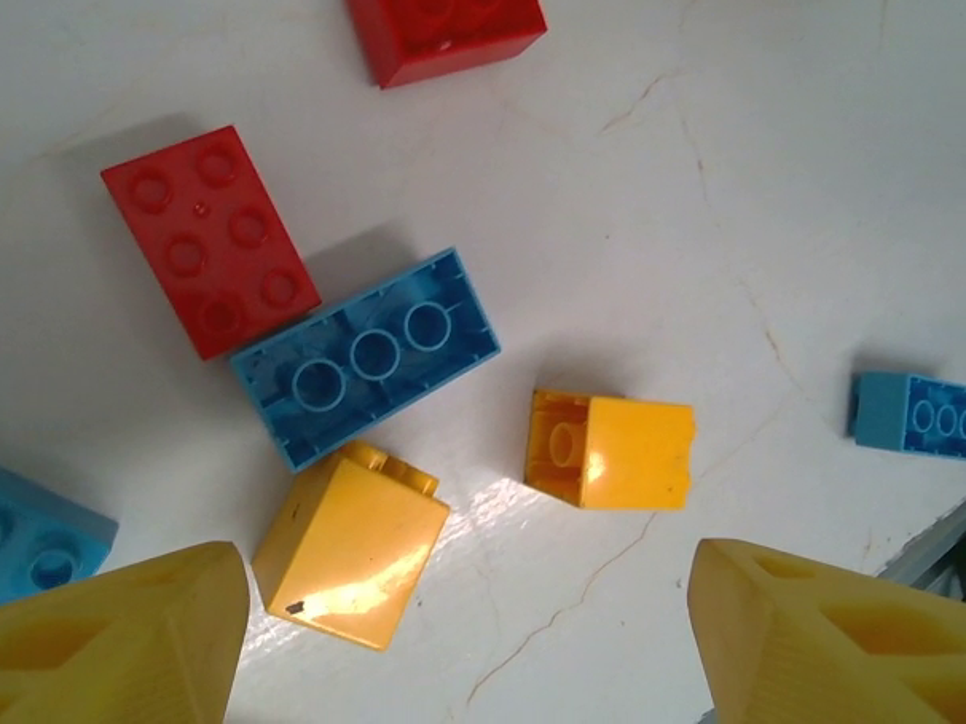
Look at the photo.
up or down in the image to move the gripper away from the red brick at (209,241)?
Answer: down
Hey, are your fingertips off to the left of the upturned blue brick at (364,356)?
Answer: Nope
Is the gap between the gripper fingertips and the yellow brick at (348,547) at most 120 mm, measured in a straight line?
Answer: Yep
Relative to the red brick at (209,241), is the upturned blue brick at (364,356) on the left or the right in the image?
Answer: right
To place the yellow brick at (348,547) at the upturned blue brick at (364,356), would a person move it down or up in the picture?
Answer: up
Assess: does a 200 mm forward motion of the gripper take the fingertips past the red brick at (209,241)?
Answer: Yep
